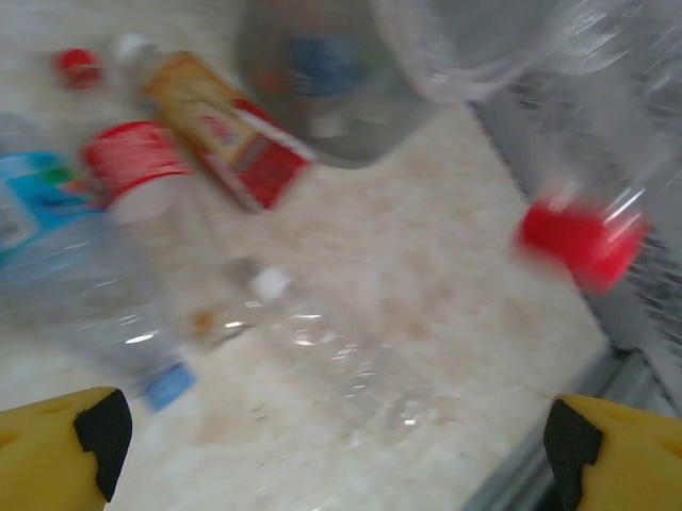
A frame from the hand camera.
Should an alarm that triggers when the blue cap @ (178, 378) is left of the gripper in the camera view stay silent?
(A) yes
(B) no
B

Pick true or false: in the wrist camera view, the gripper is to the right of the red cap @ (77, 64).
(A) true
(B) false
A

Is the pixel column number of the blue cap @ (178, 378) higher than that of the image's centre column?
(A) yes
(B) no
B

